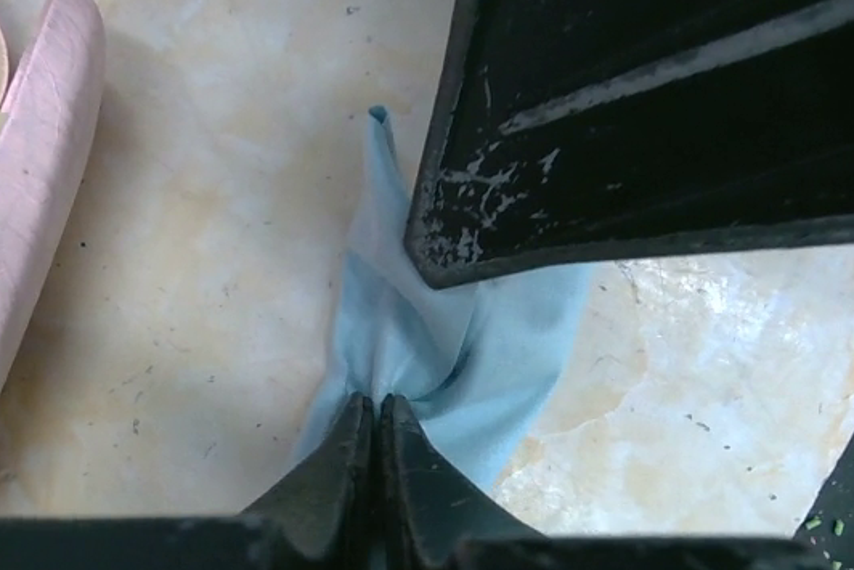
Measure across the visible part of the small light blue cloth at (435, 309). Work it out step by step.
Real size ~ 5.6 cm
Endpoints: (342, 288), (572, 340)
Size in the image = sqrt((572 - 342)**2 + (340 - 288)**2) = 236 px
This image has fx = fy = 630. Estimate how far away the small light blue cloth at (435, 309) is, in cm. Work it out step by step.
Depth = focal length * real size / size in the image = 630 * 5.6 / 236 = 14.9 cm
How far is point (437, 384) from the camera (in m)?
0.15
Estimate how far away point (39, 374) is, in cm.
15.9
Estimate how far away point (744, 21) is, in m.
0.07
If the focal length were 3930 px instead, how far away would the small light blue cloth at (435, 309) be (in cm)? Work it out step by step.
Depth = focal length * real size / size in the image = 3930 * 5.6 / 236 = 93.3 cm
